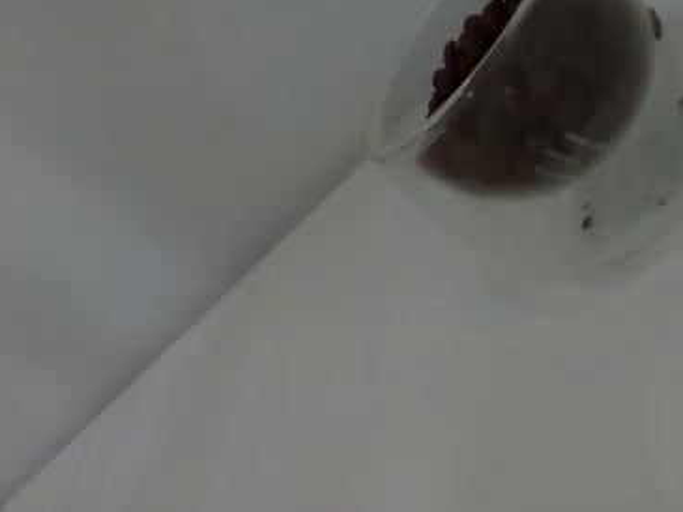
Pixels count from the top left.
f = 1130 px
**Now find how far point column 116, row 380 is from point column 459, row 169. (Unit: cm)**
49.2cm.

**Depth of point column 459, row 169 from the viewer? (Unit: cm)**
30.1cm.

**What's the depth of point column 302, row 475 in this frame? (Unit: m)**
0.425m.

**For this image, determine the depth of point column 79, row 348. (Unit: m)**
0.731m.

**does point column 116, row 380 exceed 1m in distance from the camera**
No.

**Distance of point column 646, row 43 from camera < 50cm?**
Yes.

